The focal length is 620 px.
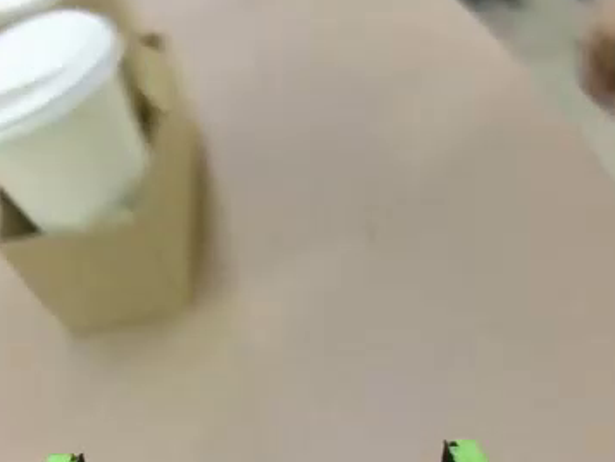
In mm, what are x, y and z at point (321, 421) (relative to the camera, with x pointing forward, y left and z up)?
(309, -8, -96)

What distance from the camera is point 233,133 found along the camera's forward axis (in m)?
0.47

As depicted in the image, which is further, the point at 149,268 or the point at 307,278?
the point at 307,278

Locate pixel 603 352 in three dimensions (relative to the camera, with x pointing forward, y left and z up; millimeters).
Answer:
(306, -159, -60)

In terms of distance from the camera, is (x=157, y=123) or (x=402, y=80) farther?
(x=402, y=80)

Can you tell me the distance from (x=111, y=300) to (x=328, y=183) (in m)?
0.16

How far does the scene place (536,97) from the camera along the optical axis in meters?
0.44

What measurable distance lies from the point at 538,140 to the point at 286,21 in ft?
0.87

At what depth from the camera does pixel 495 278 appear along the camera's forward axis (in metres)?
0.35

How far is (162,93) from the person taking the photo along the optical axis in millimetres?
364

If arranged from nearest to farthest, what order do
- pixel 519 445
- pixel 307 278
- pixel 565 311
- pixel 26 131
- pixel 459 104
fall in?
pixel 26 131 < pixel 519 445 < pixel 565 311 < pixel 307 278 < pixel 459 104

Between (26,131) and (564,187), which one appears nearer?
(26,131)

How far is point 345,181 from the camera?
414 mm

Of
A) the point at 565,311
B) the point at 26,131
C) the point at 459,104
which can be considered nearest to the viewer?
the point at 26,131

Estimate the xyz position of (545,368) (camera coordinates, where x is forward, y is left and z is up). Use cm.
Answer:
(30.6, -12.5, -6.8)

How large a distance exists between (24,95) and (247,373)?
0.607 feet

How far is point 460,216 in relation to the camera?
1.246 feet

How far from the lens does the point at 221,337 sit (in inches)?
13.85

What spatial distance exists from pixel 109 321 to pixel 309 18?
0.34 m

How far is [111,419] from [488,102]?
1.103 feet

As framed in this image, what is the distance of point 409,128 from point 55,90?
0.860ft

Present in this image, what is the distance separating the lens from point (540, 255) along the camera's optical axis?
1.152 ft

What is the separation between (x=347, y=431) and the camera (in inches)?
11.94
